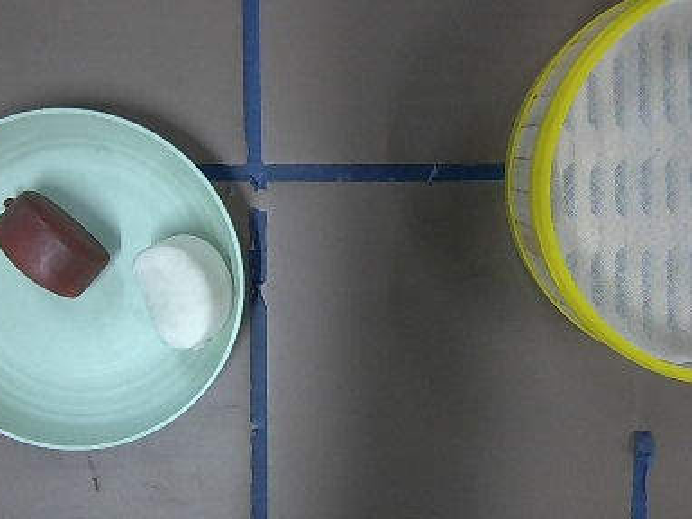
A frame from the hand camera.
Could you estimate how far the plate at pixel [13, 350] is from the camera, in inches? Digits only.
19.6

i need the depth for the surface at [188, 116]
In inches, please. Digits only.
19.3

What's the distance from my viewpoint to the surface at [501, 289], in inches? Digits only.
20.2

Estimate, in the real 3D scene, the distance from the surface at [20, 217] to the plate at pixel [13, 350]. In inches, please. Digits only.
3.6

